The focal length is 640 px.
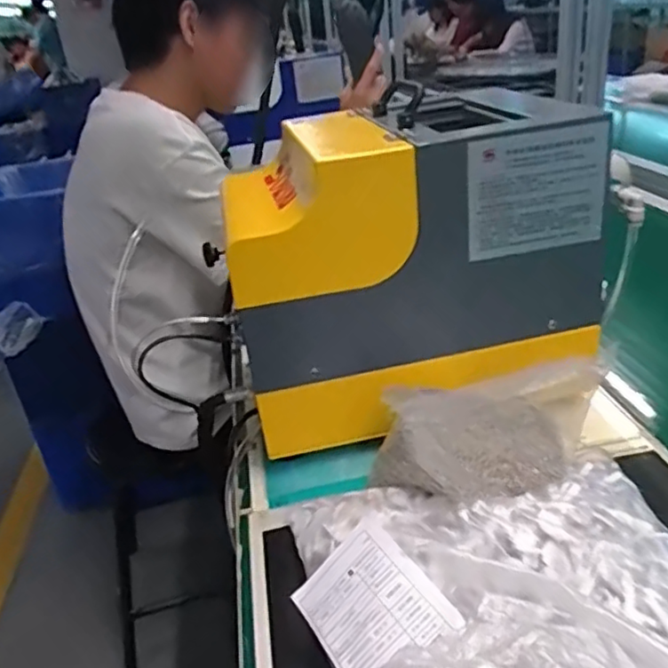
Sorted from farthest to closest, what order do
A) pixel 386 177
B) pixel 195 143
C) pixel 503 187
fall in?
pixel 195 143, pixel 386 177, pixel 503 187

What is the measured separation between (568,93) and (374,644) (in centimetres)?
154.1

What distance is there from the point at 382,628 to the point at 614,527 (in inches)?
7.26

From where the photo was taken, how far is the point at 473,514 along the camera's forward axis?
0.472 meters

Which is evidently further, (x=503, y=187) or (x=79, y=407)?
(x=79, y=407)

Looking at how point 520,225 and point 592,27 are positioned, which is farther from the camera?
point 592,27

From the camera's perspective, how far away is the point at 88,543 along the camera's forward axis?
156.2 cm

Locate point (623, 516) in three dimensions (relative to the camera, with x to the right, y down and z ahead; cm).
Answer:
(20.9, 13.2, 46.5)

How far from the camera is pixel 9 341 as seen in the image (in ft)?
4.670

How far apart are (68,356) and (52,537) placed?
475mm

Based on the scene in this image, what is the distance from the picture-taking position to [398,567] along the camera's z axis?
418mm

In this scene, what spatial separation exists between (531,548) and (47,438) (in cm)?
134.9

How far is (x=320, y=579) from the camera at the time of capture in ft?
1.438

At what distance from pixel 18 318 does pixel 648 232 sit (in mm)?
1239

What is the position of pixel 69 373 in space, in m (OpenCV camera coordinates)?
(-0.587, 0.088, 1.427)

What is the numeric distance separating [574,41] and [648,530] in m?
1.442

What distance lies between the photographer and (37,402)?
1.514 meters

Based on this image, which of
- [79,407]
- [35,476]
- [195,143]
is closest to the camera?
[195,143]

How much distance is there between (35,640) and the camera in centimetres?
153.7

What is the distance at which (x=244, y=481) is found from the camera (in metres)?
0.614

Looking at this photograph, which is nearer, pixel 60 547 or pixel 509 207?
pixel 509 207

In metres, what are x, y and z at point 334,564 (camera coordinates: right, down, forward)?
(0.000, 0.158, 0.440)

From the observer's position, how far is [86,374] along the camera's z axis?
1.396 m
